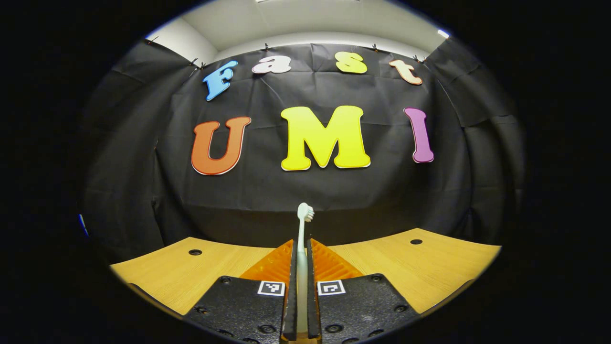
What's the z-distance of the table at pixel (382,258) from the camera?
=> ~36.2 centimeters
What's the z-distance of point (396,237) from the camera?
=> ~49.2 centimeters
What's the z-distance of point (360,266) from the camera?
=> ~33.8 centimeters
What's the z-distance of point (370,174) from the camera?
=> ~53.4 centimeters
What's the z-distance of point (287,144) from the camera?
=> ~54.9 centimeters
